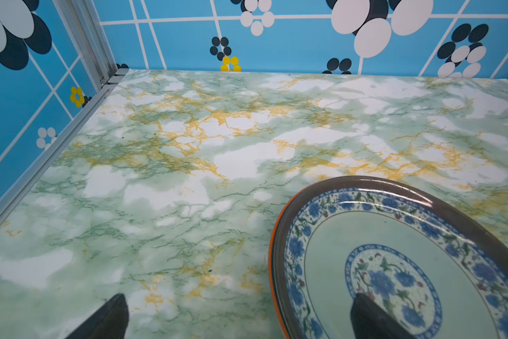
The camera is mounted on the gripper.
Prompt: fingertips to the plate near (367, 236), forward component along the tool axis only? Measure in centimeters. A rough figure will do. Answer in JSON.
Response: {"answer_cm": 7}

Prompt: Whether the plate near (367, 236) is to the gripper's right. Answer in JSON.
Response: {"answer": true}

